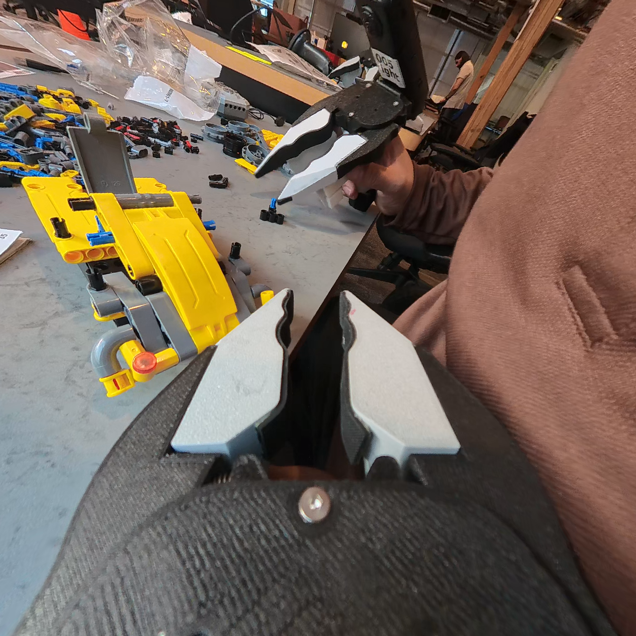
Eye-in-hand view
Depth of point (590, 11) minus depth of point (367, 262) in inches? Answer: 94.9 in farther.
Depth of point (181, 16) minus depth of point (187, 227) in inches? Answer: 89.6 in farther.
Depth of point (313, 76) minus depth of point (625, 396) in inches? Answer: 22.7 in farther.
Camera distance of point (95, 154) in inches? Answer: I'd say 5.7 in.
